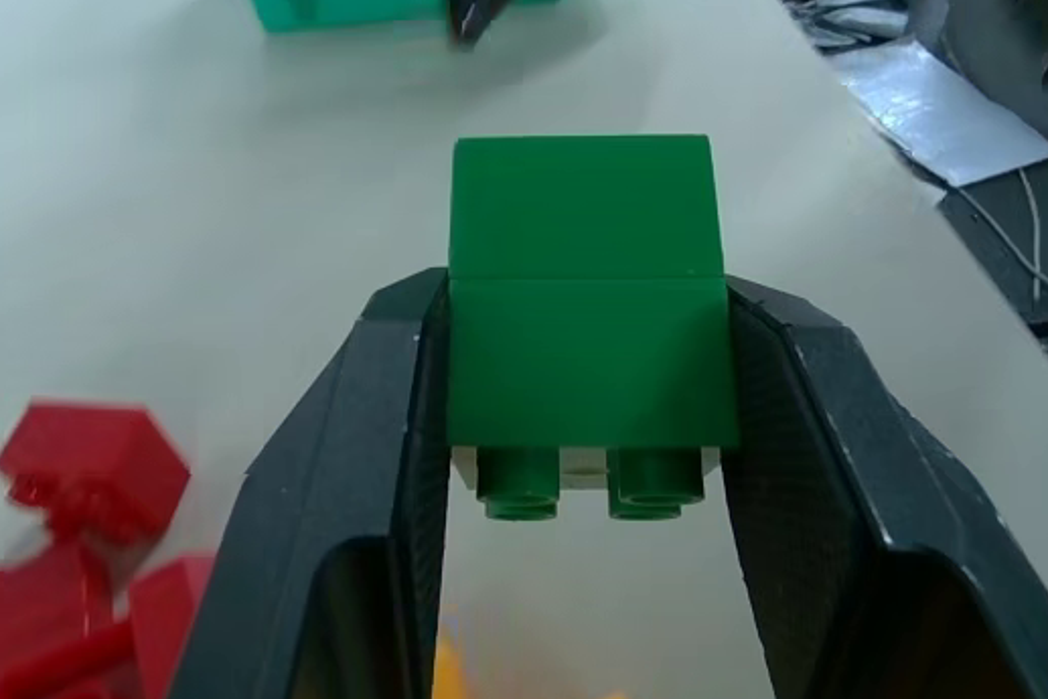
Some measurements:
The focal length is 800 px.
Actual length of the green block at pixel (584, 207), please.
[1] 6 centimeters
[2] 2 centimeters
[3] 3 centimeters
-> [3]
